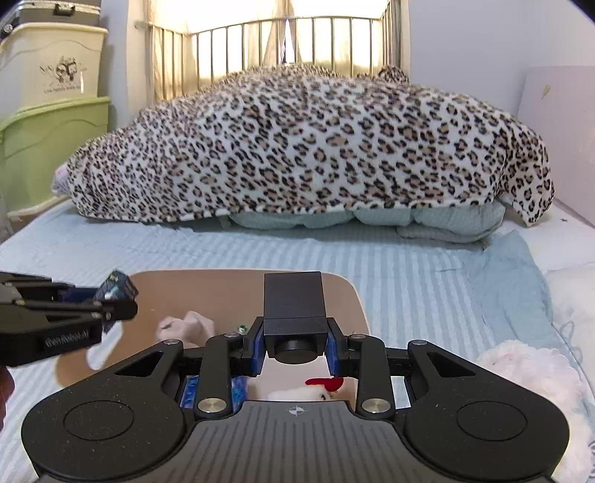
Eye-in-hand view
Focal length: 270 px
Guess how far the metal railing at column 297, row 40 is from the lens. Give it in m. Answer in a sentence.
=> From the viewpoint of this photo, the metal railing at column 297, row 40 is 1.410 m away.
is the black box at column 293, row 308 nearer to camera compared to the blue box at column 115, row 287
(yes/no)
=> yes
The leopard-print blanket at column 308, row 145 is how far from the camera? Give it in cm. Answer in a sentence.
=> The distance between the lens and the leopard-print blanket at column 308, row 145 is 52.6 cm.
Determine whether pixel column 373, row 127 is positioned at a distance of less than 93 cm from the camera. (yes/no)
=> yes
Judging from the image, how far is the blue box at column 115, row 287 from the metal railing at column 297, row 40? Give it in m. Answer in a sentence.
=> Measured in 3D, the distance from the blue box at column 115, row 287 to the metal railing at column 297, row 40 is 1.922 m.
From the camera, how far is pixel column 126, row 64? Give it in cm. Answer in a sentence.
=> The camera is separated from pixel column 126, row 64 by 103.2 cm.
